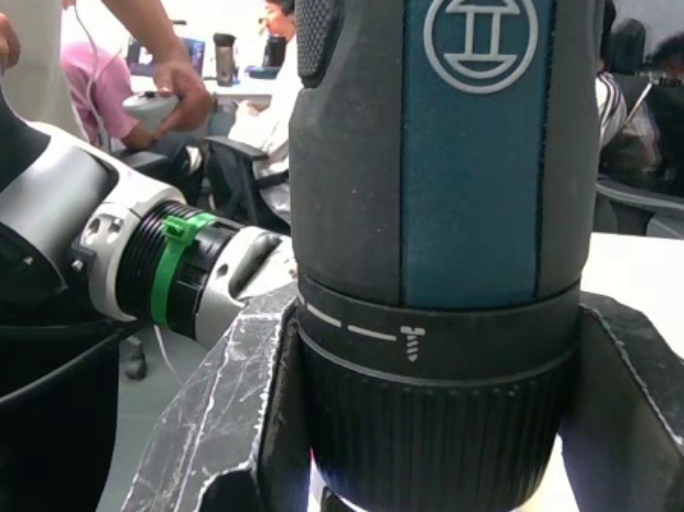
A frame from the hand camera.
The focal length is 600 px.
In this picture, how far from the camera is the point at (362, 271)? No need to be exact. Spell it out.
Three inches.
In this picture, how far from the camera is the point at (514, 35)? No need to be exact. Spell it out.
Two inches.
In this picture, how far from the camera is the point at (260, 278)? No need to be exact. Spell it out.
Nine inches.
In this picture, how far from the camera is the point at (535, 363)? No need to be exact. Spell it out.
Three inches.
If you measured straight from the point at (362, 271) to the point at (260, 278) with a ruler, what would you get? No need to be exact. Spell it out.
Seven inches.
